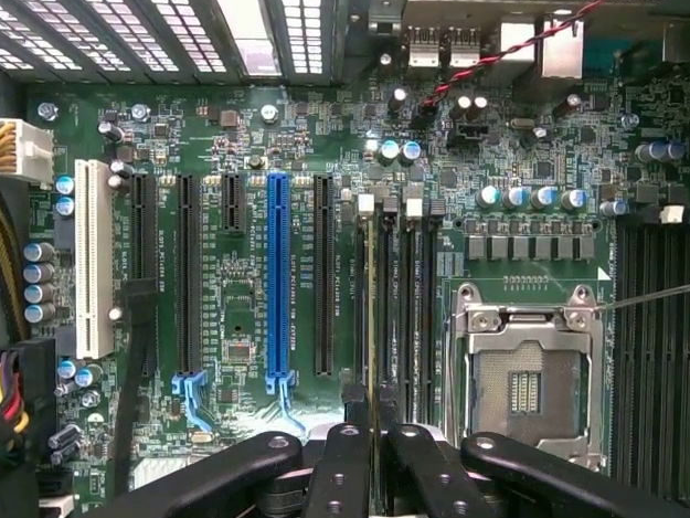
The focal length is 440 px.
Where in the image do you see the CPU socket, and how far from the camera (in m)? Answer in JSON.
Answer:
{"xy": [527, 382], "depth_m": 0.207}

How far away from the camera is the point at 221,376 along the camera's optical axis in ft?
0.664

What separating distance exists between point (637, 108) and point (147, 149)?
0.766 feet

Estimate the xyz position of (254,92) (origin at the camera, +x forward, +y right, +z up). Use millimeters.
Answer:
(202, -42, 77)

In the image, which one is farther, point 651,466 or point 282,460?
point 651,466

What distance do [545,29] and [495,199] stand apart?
0.234 feet

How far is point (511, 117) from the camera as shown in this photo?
206mm

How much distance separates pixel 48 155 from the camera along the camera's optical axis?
19.0 centimetres

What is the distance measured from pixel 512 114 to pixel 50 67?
0.679 feet

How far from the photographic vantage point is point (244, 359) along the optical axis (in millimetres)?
203

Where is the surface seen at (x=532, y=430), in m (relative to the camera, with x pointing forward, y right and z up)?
(0.205, 0.089, -0.082)

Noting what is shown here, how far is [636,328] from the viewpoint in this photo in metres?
0.209

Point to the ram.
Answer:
[371, 316]

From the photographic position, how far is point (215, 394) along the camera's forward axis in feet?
0.664

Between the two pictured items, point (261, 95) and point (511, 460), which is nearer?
point (511, 460)

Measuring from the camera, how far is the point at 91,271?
186 millimetres

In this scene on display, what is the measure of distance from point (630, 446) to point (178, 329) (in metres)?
0.224

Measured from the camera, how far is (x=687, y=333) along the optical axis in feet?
0.677
